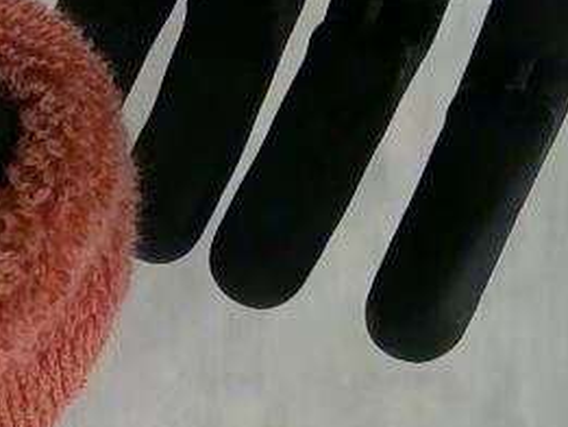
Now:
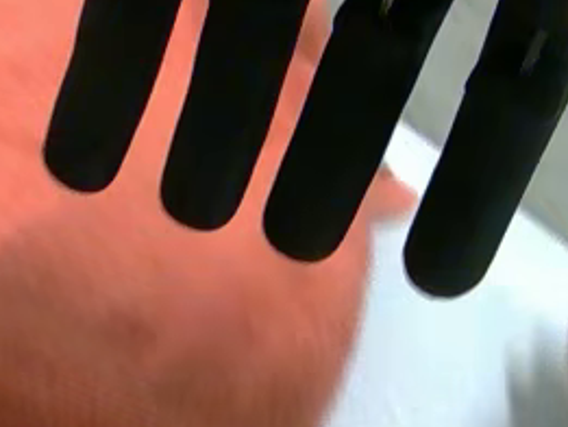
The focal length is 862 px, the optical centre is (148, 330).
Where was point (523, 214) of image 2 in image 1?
out of view
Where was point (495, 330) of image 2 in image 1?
out of view
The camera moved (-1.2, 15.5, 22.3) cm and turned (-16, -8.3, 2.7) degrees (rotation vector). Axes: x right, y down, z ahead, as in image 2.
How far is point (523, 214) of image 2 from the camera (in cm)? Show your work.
Same point in image 1: out of view, so can't triangulate
Depth by eye ≈ 57.0 cm
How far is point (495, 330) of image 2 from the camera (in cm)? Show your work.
Same point in image 1: out of view, so can't triangulate
Depth by eye ≈ 37.2 cm
